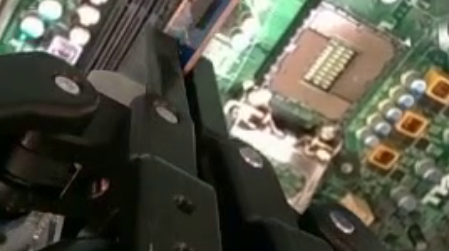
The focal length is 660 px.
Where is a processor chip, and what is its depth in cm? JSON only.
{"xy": [334, 59], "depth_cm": 25.8}
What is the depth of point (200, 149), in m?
0.128
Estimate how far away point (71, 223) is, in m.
0.110
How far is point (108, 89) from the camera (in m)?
0.129
